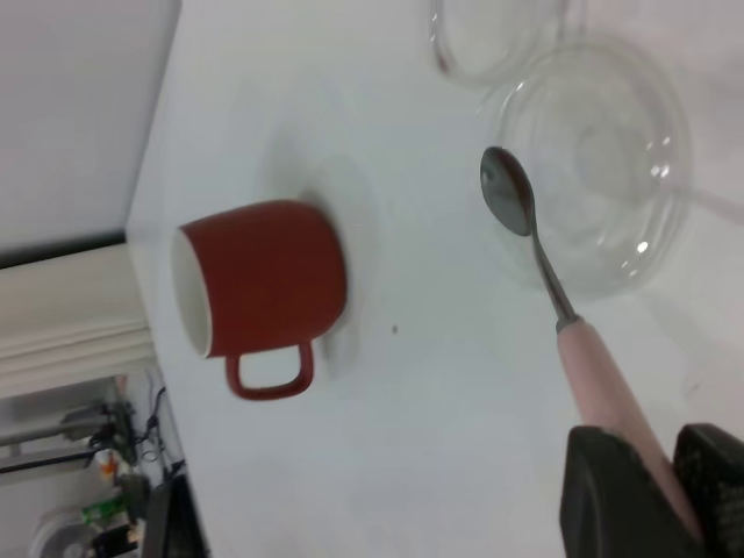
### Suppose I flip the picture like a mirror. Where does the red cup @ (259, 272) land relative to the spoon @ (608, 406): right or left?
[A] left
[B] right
B

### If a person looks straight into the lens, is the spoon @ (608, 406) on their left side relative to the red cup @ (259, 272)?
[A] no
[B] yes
B

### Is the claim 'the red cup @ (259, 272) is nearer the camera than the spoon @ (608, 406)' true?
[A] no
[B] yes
A

